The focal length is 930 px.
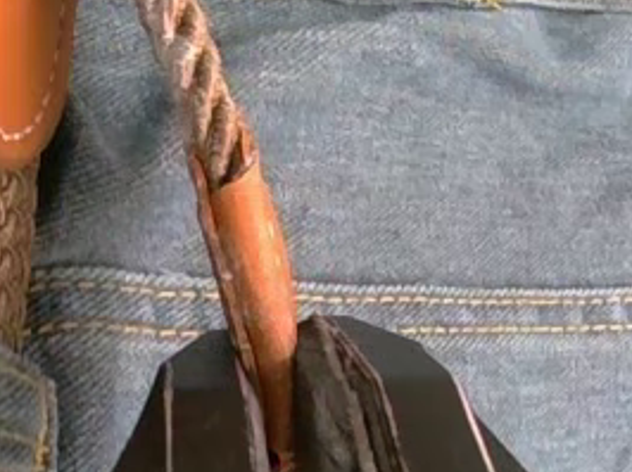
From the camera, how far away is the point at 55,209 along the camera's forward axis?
0.133 meters

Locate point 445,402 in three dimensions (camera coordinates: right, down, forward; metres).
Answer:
(0.010, 0.013, 0.076)

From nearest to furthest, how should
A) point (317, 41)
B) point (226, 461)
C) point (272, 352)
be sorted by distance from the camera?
point (226, 461) → point (272, 352) → point (317, 41)

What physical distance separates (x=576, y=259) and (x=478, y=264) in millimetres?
31

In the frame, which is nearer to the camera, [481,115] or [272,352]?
[272,352]

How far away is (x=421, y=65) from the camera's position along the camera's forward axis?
19.5 centimetres

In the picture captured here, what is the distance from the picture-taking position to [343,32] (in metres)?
0.183

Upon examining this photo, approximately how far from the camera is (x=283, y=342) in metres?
0.089

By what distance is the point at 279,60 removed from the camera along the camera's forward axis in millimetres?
170

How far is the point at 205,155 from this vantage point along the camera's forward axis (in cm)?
9.1

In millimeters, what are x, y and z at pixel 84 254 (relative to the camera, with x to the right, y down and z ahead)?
(-34, 3, 133)

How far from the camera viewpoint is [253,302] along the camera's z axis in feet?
0.293

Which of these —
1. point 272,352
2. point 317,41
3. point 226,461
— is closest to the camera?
point 226,461

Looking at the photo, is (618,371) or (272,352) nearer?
(272,352)

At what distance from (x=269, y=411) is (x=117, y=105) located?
2.87 inches

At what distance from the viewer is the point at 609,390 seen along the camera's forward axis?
0.207 meters

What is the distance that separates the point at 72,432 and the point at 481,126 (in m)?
0.114

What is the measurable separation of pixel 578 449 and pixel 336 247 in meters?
0.071

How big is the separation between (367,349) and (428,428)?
0.50 inches

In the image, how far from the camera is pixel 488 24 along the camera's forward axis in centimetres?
21.3

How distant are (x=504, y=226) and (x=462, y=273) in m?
0.018

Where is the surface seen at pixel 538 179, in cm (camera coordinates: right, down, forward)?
(4.7, -1.2, 21.0)
